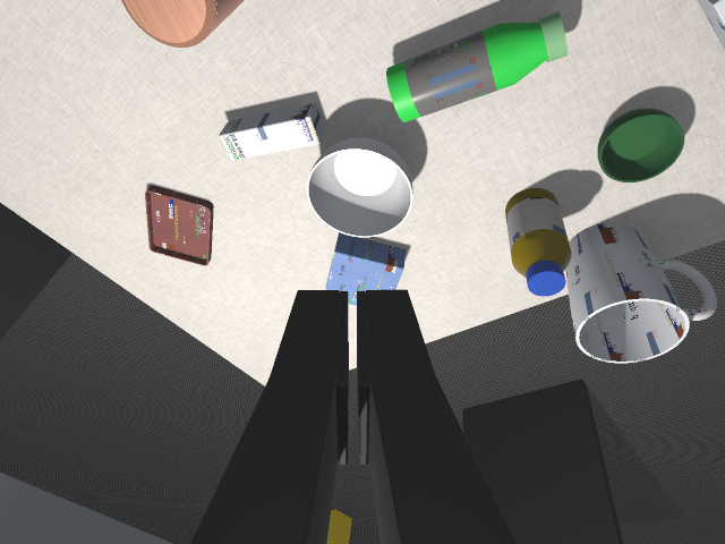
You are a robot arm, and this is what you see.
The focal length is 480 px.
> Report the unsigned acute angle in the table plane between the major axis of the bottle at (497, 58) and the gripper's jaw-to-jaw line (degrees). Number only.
25
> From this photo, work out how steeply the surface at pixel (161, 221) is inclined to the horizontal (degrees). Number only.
0
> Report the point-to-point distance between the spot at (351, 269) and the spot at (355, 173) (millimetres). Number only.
107
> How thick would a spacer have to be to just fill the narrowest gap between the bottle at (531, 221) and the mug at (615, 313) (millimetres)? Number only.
27
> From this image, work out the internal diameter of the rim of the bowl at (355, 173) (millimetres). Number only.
91
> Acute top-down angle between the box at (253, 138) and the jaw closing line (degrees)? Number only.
16
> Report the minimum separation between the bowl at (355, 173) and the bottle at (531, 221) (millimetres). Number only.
96
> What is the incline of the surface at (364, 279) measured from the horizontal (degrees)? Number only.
0
